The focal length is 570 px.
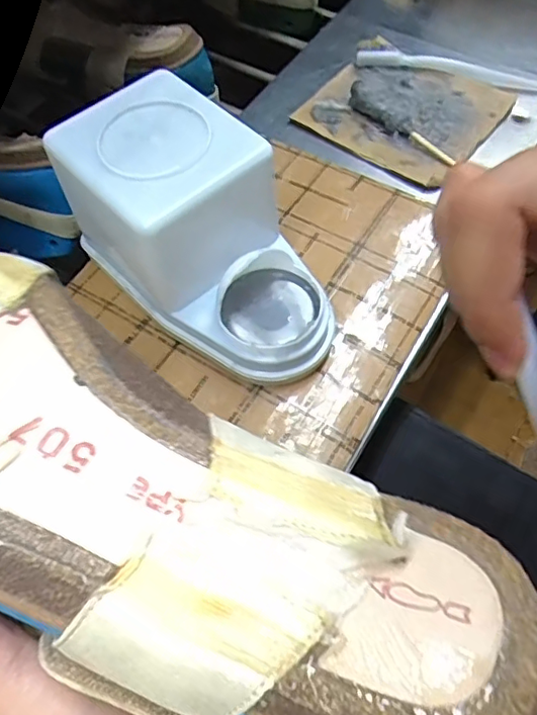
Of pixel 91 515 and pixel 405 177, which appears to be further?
pixel 405 177

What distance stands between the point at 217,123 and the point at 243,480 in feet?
0.826

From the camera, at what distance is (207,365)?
369mm

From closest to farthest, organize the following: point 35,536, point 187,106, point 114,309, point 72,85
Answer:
point 35,536 → point 187,106 → point 114,309 → point 72,85

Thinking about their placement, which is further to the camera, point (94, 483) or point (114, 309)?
point (114, 309)

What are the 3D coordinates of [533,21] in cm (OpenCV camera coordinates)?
(26.7, -33.9, 57.3)

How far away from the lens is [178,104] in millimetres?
341

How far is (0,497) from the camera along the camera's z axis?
130 millimetres

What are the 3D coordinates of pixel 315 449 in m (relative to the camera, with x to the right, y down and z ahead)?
(0.028, 0.055, 0.340)

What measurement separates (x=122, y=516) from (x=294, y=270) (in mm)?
256

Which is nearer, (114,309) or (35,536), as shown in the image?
(35,536)

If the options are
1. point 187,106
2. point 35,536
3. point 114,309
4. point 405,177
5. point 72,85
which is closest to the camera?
point 35,536

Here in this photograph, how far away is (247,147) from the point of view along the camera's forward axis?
320mm

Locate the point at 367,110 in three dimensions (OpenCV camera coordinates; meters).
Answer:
(0.084, -0.209, 0.483)

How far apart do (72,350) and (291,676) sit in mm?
98

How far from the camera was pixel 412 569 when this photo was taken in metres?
0.130

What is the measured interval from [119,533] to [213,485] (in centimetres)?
2.5

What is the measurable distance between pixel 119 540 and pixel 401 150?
1.383 ft

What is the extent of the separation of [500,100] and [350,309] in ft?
0.866

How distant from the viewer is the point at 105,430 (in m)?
0.146

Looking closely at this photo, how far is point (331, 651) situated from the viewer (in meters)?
0.120

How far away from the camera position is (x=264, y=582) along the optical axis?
12.7cm

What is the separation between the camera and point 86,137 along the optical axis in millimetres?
328
